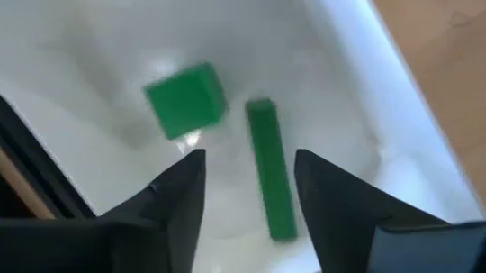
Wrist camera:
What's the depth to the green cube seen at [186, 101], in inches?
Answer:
About 5.6 in.
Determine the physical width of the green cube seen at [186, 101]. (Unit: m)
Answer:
I'd say 0.040 m.
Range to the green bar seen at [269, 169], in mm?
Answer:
About 168 mm.
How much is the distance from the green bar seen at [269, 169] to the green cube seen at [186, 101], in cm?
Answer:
It's about 6.4 cm.
